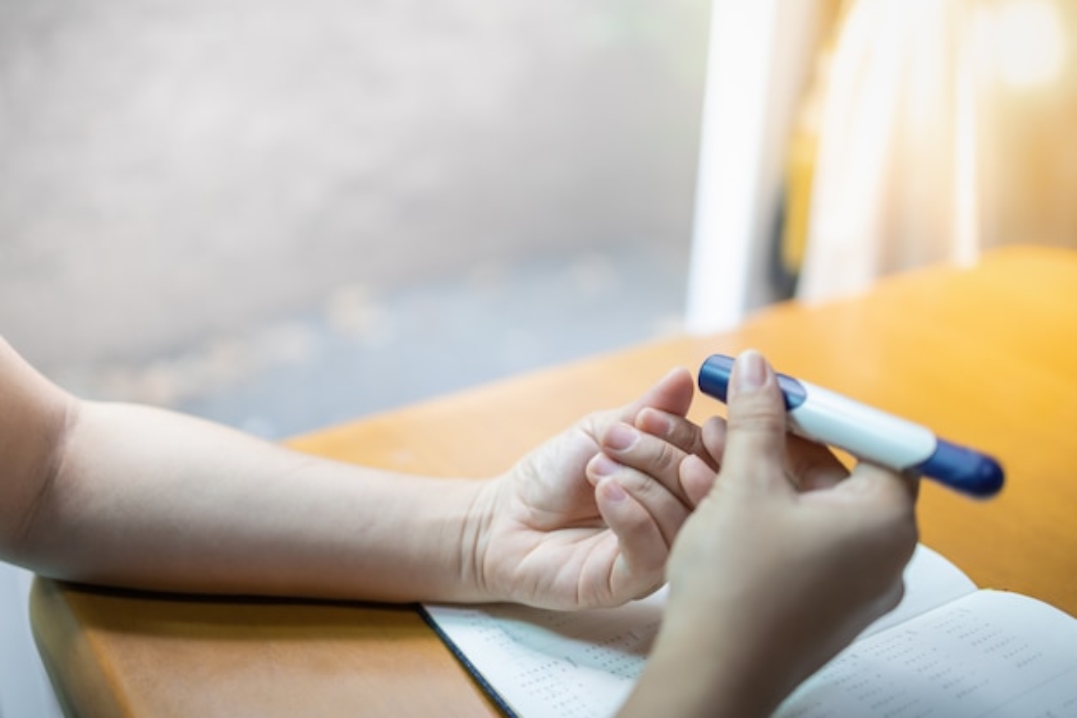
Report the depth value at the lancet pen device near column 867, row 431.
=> 540 millimetres.
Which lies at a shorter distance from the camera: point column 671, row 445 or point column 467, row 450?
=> Point column 671, row 445.
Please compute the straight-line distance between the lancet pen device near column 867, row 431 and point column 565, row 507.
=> 146 millimetres.
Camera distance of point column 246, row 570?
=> 625 millimetres.
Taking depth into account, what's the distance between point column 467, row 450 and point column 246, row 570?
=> 151 millimetres.
